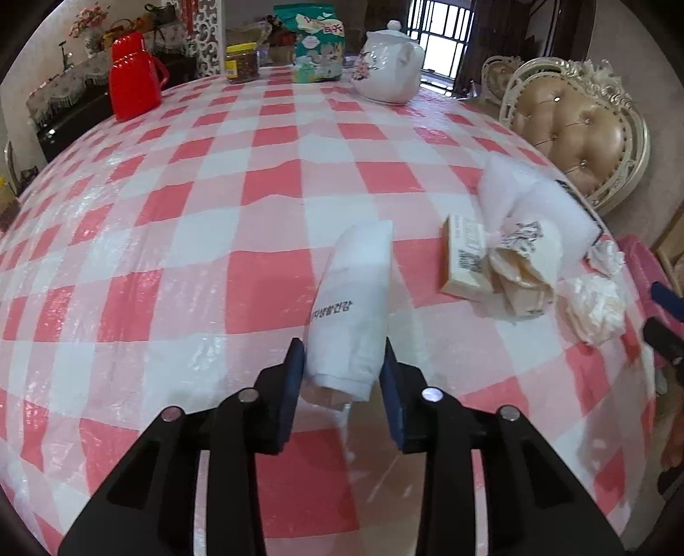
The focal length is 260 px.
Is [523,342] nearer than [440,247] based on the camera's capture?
Yes

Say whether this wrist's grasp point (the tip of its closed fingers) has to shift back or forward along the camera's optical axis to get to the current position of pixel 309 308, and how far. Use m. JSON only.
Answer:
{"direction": "forward", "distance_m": 0.020}

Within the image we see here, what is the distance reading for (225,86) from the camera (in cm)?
47.2

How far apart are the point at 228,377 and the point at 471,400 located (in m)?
0.132

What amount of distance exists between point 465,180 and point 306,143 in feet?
0.606

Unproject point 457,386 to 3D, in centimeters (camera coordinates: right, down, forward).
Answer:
(6.4, 5.8, 12.7)

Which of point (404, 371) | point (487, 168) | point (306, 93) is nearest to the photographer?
point (404, 371)

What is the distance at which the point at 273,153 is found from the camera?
25.5 cm

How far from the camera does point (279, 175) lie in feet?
0.749

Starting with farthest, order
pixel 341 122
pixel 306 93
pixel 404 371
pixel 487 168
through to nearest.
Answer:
pixel 306 93 > pixel 341 122 > pixel 487 168 > pixel 404 371

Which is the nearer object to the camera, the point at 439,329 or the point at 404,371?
the point at 404,371

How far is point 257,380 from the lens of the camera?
0.296 feet

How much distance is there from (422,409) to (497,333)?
0.107 metres

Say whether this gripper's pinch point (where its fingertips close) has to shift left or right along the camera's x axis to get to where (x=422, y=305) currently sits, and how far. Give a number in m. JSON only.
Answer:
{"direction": "right", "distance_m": 0.050}

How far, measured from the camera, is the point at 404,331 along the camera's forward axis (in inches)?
5.75

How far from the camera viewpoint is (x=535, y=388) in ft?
0.408

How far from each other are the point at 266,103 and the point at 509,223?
0.415 m

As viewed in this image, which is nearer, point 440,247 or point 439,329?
point 439,329

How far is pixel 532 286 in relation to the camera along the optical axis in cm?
12.3

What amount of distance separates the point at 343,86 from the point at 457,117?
0.249 meters

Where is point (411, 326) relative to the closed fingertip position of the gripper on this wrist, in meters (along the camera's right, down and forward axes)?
(0.041, -0.008, 0.017)

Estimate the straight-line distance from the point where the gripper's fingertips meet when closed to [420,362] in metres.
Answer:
0.045

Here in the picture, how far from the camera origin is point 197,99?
418mm

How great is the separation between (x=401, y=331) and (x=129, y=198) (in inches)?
11.80

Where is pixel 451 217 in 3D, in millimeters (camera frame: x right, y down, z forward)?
(83, -48, 183)

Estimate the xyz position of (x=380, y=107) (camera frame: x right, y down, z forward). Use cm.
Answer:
(6.7, -29.9, 37.8)

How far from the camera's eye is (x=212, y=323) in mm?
140
